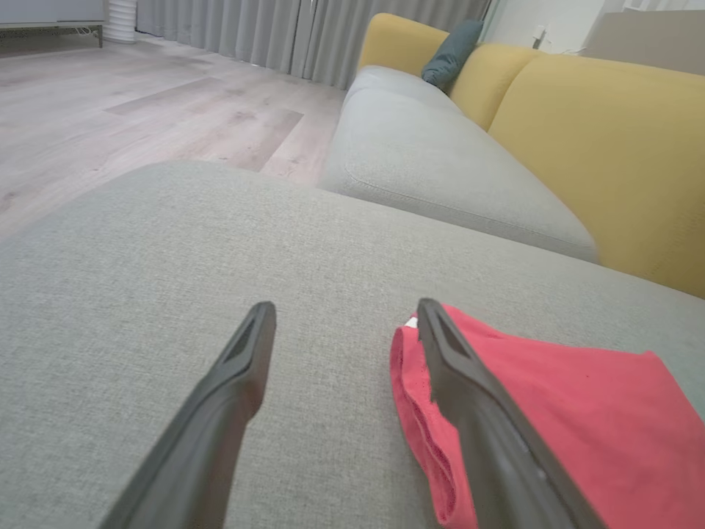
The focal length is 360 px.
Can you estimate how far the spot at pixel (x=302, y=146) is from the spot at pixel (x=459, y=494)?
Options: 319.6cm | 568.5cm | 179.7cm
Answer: 179.7cm
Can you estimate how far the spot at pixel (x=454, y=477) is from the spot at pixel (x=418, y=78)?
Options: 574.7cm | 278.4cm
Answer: 278.4cm
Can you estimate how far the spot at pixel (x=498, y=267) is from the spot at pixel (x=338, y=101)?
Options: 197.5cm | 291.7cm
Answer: 291.7cm
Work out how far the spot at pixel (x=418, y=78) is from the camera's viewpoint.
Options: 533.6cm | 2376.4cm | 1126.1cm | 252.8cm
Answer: 252.8cm
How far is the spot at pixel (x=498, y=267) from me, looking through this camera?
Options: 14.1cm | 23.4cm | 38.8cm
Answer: 38.8cm
